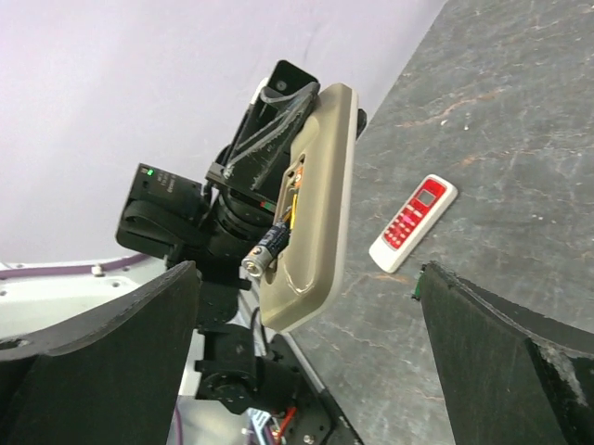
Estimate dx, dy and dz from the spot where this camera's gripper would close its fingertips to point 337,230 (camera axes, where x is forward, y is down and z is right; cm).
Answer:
(0.9, -1.4, 1.1)

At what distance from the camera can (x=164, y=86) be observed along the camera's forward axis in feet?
2.149

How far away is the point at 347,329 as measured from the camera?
51.6 centimetres

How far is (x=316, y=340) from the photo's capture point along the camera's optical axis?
555 mm

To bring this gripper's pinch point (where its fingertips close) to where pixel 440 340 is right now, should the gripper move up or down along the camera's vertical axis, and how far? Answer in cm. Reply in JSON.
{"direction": "down", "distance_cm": 2.0}

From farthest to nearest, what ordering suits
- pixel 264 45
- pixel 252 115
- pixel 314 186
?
1. pixel 264 45
2. pixel 252 115
3. pixel 314 186

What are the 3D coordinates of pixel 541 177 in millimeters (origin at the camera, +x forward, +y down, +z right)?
(394, -46, 248)

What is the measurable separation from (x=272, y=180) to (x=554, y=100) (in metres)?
0.357

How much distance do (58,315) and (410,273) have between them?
36.6 cm

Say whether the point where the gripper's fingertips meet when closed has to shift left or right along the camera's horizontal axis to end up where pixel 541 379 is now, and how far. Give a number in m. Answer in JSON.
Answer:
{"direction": "right", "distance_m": 0.039}

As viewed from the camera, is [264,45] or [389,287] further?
[264,45]

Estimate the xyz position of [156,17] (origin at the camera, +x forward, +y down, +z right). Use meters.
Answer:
(0.623, -0.316, -0.215)

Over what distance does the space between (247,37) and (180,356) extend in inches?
25.87

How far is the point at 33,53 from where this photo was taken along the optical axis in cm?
58.2

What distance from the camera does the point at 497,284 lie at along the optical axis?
1.244 ft

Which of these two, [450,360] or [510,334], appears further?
[450,360]

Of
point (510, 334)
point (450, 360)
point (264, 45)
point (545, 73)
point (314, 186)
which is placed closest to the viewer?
point (510, 334)

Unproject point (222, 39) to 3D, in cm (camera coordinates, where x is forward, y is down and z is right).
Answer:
(66.6, -30.3, -12.2)

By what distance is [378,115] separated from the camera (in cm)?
70.7

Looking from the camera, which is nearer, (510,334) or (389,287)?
(510,334)

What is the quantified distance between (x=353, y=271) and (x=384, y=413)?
20.0cm

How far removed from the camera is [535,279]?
353mm

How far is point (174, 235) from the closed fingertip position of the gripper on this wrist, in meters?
0.206

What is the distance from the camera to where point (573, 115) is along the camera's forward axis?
1.306 ft

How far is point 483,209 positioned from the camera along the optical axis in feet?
1.422

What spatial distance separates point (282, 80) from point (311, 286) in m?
0.241

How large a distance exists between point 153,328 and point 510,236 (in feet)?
1.250
